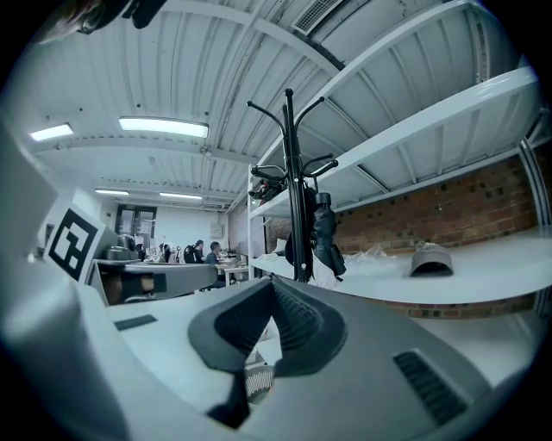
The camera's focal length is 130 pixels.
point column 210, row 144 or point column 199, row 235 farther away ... Point column 199, row 235.
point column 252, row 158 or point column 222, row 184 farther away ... Point column 222, row 184.
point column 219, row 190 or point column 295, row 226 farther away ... Point column 219, row 190.
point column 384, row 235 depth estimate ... 76 cm.
